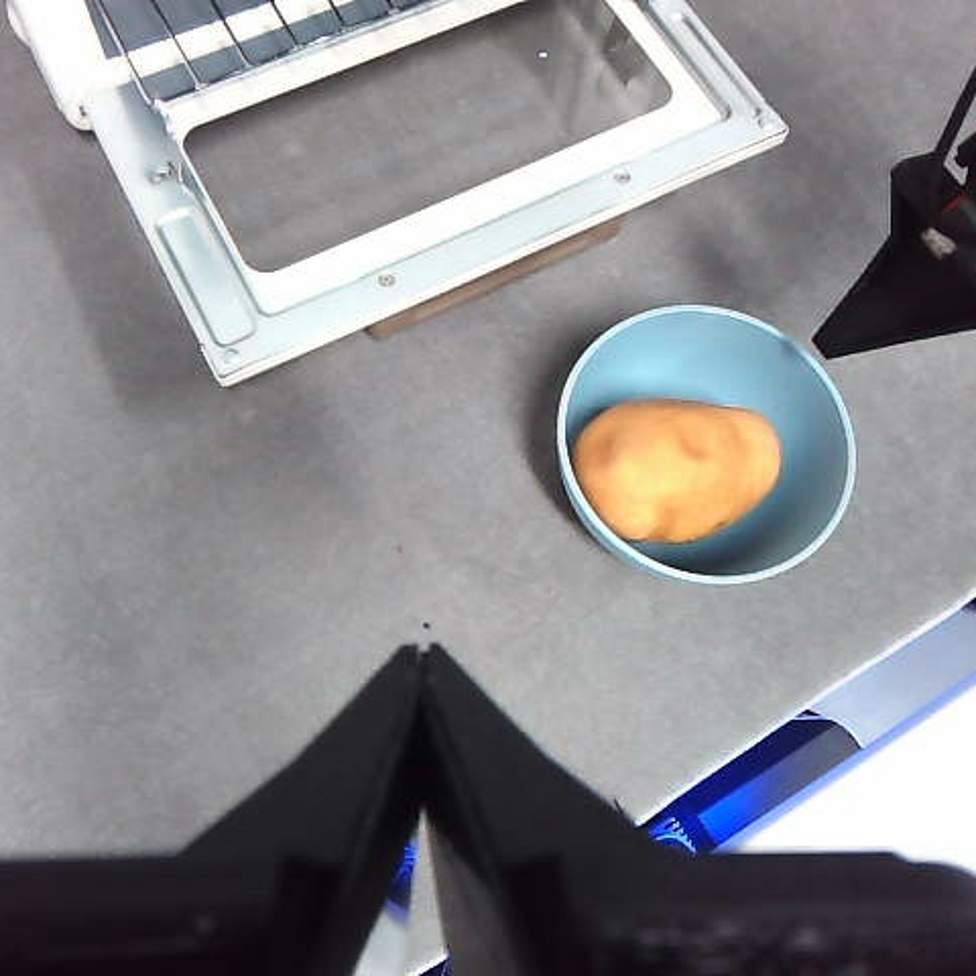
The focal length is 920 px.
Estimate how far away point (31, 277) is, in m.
0.447
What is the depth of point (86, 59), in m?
0.415
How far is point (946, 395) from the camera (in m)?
0.447
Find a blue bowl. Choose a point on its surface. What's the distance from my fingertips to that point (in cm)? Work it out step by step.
Where the fingertips would meet: at (427, 711), depth ≈ 12.3 cm
Blue bowl: at (704, 354), depth ≈ 40.9 cm
Forward = object depth − fingertip depth = 40.9 − 12.3 = 28.6 cm
Right of the fingertips ≈ 12.5 cm
Down from the fingertips ≈ -8.9 cm
Distance = √(forward² + right² + down²) = √(28.6² + 12.5² + (-8.9)²) = 32.5 cm
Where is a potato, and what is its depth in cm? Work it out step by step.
Position in the image: (669, 468)
Edges: (576, 471), (777, 471)
Size in the image = 777 − 576 = 201 px
Actual size ≈ 8.3 cm
Distance from the camera = focal length × actual size ÷ size in the image = 920 × 8.3 ÷ 201 = 38.0 cm
